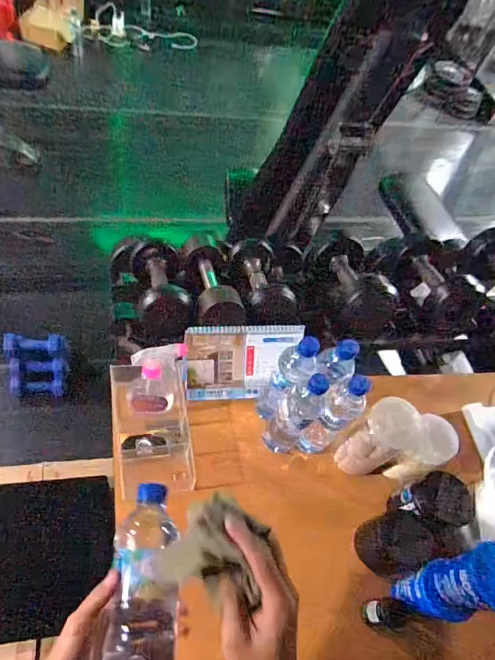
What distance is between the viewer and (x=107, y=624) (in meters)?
0.325

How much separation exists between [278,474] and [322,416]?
0.169m

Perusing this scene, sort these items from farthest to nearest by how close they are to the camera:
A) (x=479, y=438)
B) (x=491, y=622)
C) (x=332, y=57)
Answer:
(x=332, y=57) → (x=479, y=438) → (x=491, y=622)

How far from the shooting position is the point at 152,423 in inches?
30.64

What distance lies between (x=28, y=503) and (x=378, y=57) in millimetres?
1251

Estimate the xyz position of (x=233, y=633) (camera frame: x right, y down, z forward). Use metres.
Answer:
(-0.010, 0.234, 0.280)

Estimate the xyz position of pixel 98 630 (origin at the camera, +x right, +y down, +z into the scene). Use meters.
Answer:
(-0.136, 0.274, 0.321)

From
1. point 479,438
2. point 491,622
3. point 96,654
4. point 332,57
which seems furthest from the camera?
point 332,57

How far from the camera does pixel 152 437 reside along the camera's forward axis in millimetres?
758

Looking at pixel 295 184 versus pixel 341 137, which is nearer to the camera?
pixel 341 137

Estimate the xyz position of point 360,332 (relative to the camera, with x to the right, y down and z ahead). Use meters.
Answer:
(0.250, 0.021, 1.000)

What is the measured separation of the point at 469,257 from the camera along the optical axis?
4.169 feet

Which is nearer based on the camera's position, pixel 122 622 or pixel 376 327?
pixel 122 622

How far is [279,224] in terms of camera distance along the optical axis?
60.62 inches

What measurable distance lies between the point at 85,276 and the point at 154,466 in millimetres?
1453

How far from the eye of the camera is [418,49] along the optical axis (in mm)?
1156

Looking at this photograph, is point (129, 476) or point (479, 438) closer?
point (129, 476)

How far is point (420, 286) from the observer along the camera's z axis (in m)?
1.151

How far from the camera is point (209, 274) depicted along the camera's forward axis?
944mm

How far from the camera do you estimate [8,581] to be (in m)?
0.605

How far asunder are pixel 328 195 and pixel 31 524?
126.7 cm

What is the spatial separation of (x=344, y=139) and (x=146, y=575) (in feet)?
4.106

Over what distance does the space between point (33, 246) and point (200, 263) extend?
53.83 inches
